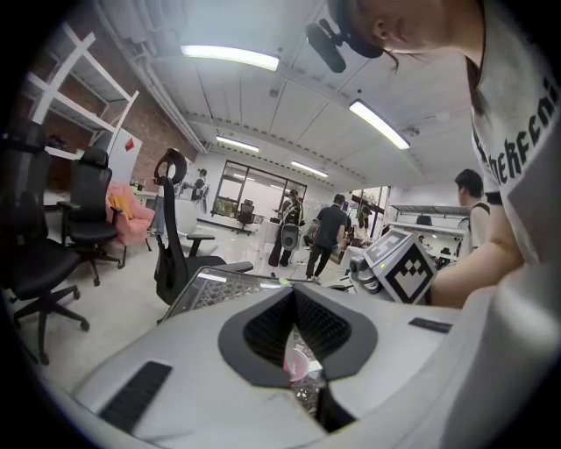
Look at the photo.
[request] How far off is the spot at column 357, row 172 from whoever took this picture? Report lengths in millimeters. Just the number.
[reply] 3408
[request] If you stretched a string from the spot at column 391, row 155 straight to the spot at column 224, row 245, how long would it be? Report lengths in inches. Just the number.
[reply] 156.0
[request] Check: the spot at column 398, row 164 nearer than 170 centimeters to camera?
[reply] No
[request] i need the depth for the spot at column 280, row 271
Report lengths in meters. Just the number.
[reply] 2.129
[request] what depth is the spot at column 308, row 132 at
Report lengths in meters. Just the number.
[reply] 2.349
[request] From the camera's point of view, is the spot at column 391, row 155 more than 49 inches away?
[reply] Yes
